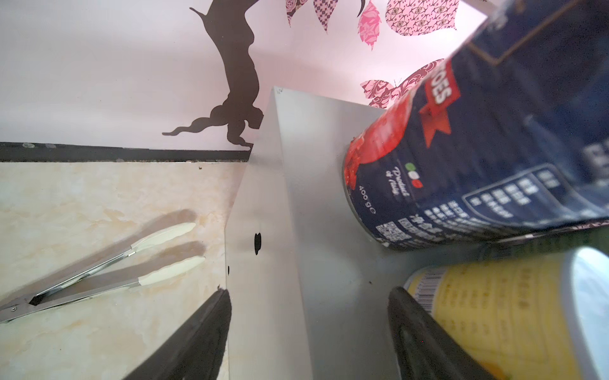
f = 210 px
(1) What's the range from the camera to the navy tin at column 477, row 157?
Options: 3.6 cm | 6.3 cm | 2.0 cm
Solution: 6.3 cm
(2) What's the range from the camera to the yellow-label tin at column 494, row 313?
Options: 14.0 cm | 6.5 cm
Solution: 6.5 cm
(3) What's the range from the camera to the point at column 333, row 42?
Options: 34.8 cm | 22.4 cm
Solution: 34.8 cm
(4) What's the range from the camera to the point at column 336, row 78?
Options: 42.0 cm | 4.5 cm | 9.5 cm | 20.0 cm
Solution: 42.0 cm
(5) What's the range from the camera to the point at column 354, row 326?
Options: 18.1 cm | 12.9 cm | 9.2 cm | 6.6 cm
Solution: 9.2 cm
(6) What's the range from the camera to the point at column 441, row 224?
Options: 16.8 cm | 8.2 cm
Solution: 8.2 cm
(7) What's the range from the camera to the point at column 66, row 145?
Options: 80.7 cm | 17.0 cm | 37.1 cm
Solution: 37.1 cm
(8) how far is the navy tin at column 477, row 157 from the point at column 441, row 14 in real life
Options: 59.1 cm | 41.0 cm
Solution: 41.0 cm
